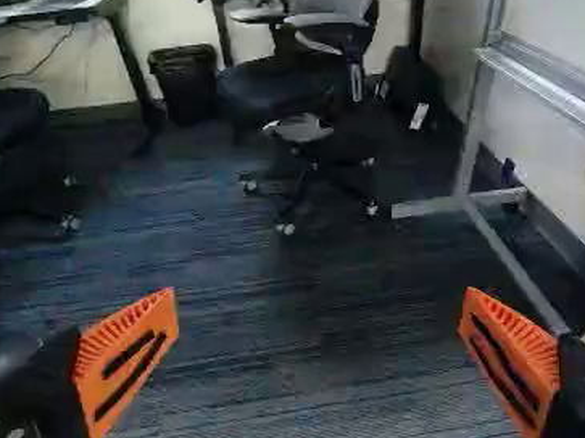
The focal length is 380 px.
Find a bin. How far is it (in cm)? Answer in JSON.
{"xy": [186, 81], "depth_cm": 219.1}
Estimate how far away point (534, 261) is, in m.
1.323
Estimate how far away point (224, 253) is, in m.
1.459
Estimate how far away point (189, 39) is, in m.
2.266
